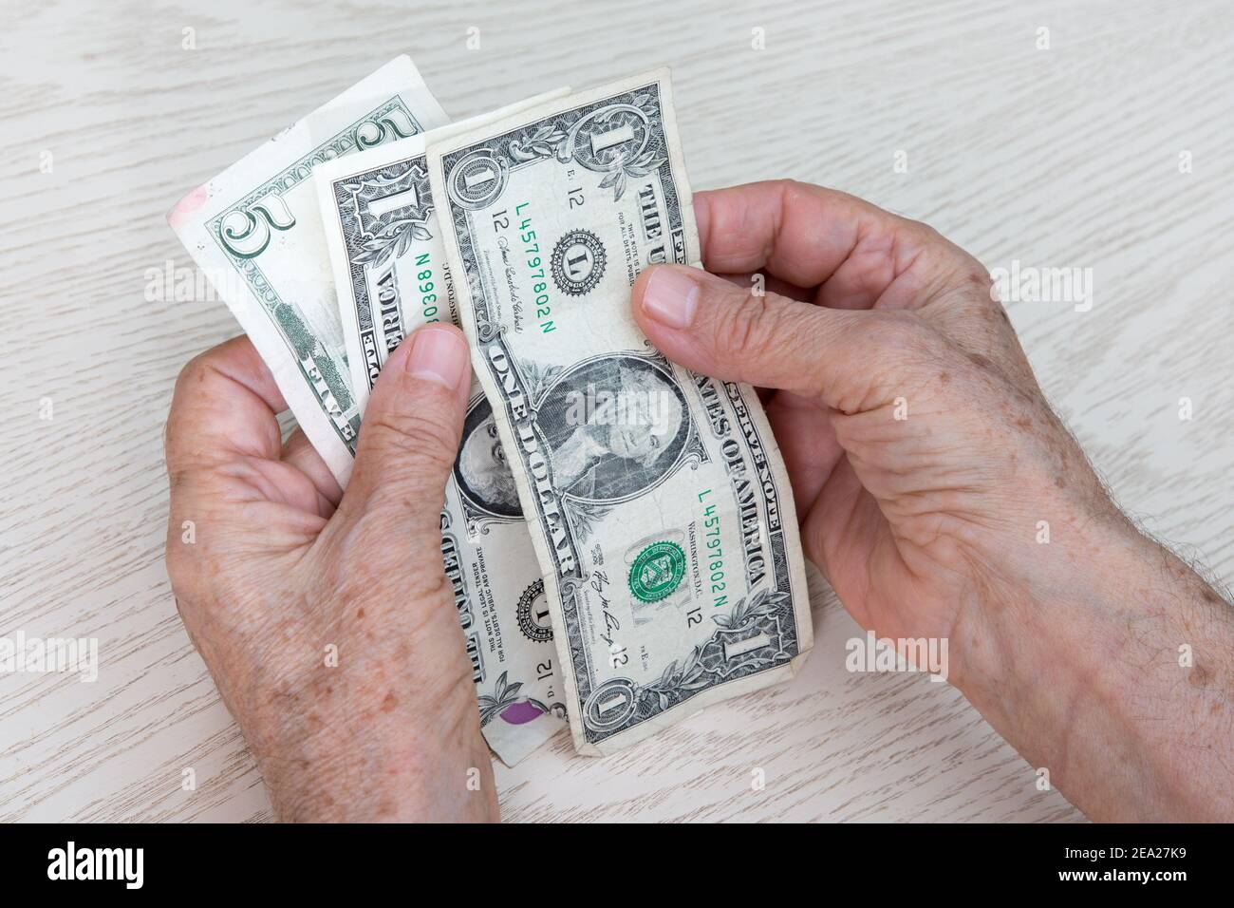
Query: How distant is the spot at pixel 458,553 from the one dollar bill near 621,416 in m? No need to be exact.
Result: 0.05 m
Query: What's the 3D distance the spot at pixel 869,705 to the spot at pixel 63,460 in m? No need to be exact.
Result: 0.22 m
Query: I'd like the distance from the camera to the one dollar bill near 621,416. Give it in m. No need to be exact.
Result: 0.35 m
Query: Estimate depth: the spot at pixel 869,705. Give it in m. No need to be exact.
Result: 0.38 m
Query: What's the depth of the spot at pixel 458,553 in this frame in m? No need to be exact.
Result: 0.36 m
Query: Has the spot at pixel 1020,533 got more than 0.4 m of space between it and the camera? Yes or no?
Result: no
